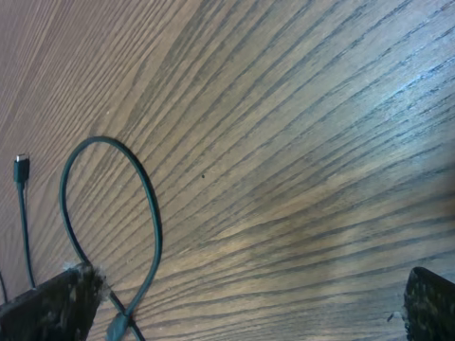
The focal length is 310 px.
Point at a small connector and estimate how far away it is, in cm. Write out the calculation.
Position in the image: (21, 162)
Opposite edges: (21, 154), (21, 183)
Size in the image = 183 - 154 = 29 px
True size ≈ 3.0 cm
Depth = focal length * true size / size in the image = 310 * 3.0 / 29 = 32.1 cm
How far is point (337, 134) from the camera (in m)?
0.13
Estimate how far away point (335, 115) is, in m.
0.13
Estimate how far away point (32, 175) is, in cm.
31.2
